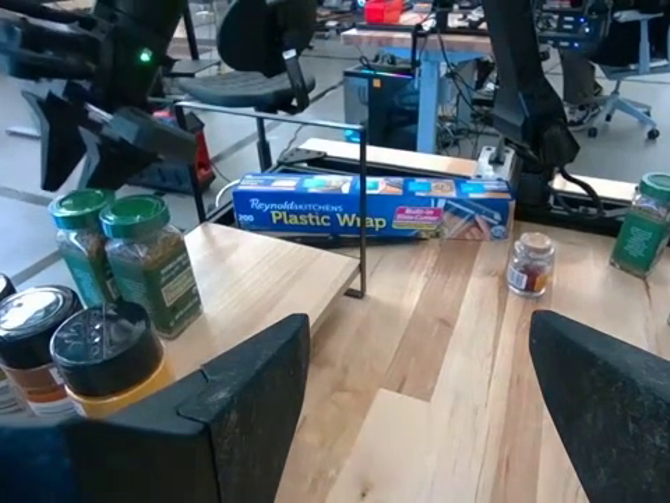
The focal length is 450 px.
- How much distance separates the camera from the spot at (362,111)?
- 108.8 in
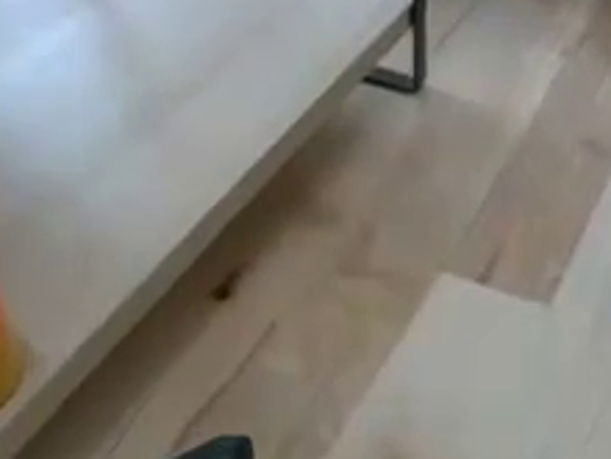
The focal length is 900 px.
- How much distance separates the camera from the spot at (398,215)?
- 14.3 in
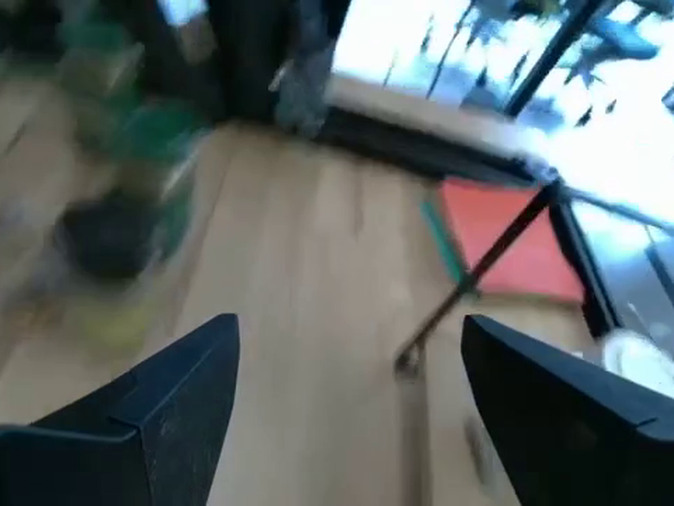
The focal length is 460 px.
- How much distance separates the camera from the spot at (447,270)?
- 16.7 in
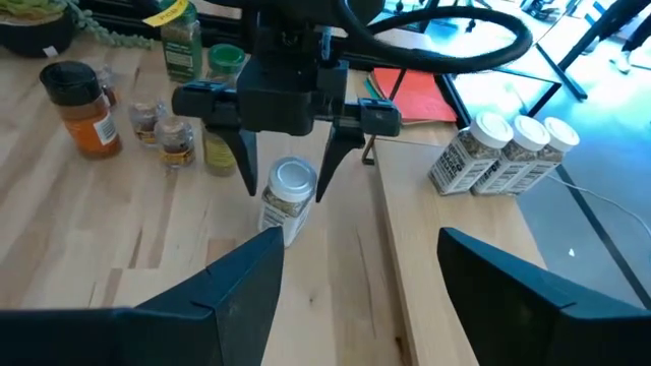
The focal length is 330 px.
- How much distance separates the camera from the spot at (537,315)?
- 2.4 in
